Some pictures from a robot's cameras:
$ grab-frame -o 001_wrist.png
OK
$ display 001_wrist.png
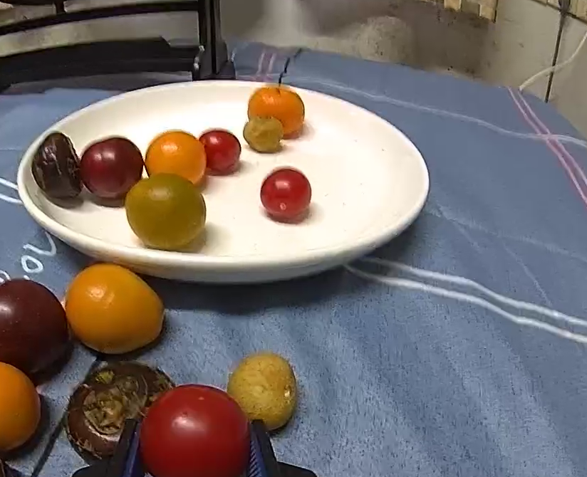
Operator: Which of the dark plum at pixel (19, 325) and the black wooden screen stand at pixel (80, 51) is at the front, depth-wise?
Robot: the dark plum
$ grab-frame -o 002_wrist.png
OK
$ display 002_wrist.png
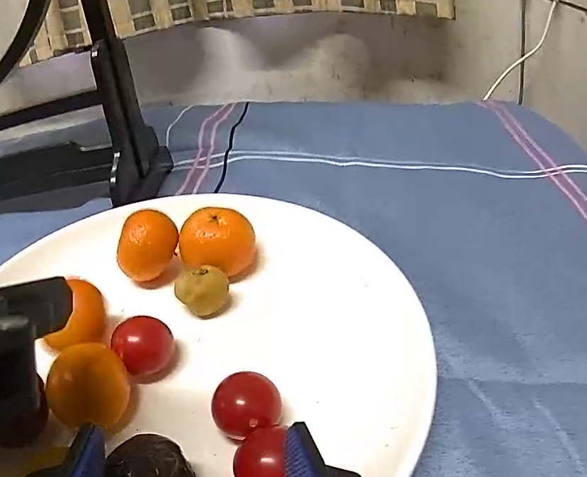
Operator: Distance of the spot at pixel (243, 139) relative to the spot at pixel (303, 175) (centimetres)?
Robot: 10.4 cm
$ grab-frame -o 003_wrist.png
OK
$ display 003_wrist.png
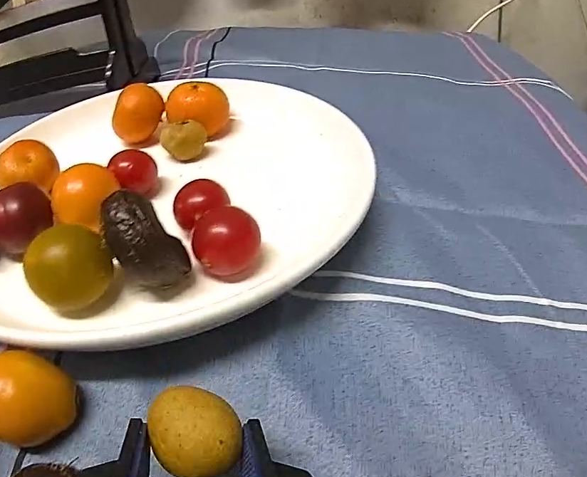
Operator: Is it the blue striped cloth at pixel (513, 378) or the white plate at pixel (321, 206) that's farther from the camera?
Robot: the white plate
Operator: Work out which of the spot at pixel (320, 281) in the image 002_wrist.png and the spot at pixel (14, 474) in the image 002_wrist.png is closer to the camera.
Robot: the spot at pixel (14, 474) in the image 002_wrist.png
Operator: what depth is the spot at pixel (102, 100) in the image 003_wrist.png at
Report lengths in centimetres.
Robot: 31.4 cm
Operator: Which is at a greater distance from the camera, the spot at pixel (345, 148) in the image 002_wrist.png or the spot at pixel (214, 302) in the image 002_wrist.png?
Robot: the spot at pixel (345, 148) in the image 002_wrist.png
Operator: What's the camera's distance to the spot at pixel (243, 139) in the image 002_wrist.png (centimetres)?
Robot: 45.3 cm
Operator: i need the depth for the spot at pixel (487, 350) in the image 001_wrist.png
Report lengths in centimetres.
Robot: 19.4 cm
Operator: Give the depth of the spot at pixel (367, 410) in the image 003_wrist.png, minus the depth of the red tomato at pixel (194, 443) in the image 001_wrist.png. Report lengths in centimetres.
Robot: 5.4 cm
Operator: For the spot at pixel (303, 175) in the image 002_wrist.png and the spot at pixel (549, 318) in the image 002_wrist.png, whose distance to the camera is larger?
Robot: the spot at pixel (303, 175) in the image 002_wrist.png
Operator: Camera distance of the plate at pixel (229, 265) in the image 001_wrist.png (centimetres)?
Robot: 17.2 cm
